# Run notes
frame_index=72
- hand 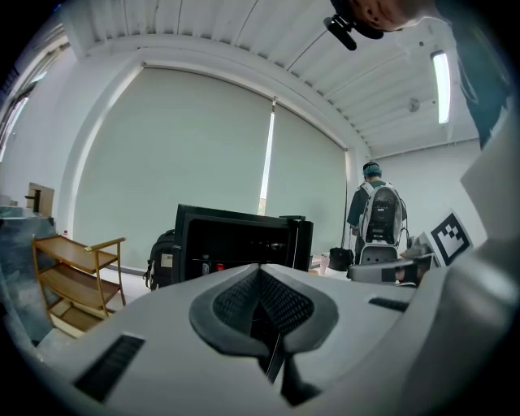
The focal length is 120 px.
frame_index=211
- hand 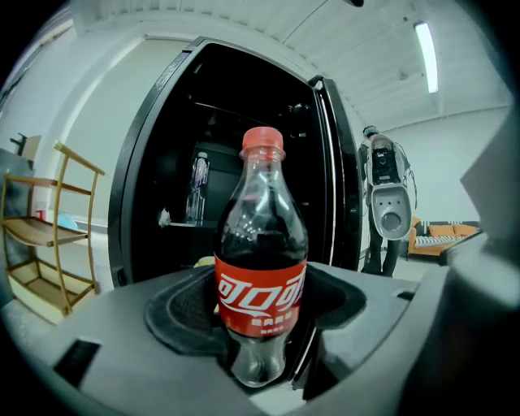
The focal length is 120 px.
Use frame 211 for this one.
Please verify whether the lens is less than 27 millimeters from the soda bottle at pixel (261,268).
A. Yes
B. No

B

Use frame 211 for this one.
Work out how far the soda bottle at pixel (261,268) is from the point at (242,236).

19 millimeters

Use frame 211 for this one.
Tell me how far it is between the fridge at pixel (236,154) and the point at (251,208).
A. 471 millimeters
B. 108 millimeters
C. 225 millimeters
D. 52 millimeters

A

